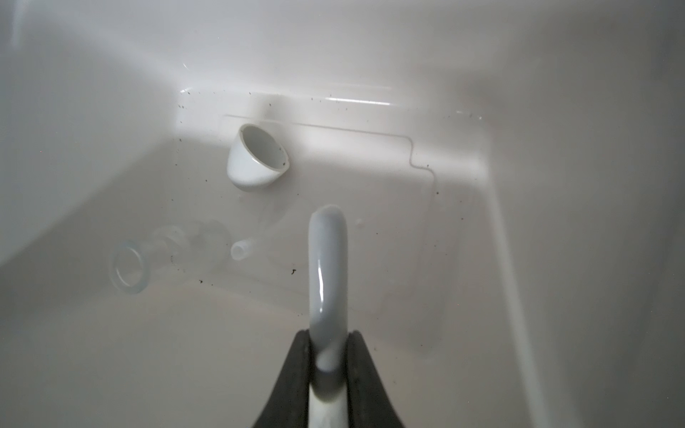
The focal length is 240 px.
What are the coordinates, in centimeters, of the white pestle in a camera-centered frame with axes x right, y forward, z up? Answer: (-0.1, 8.3, -1.9)
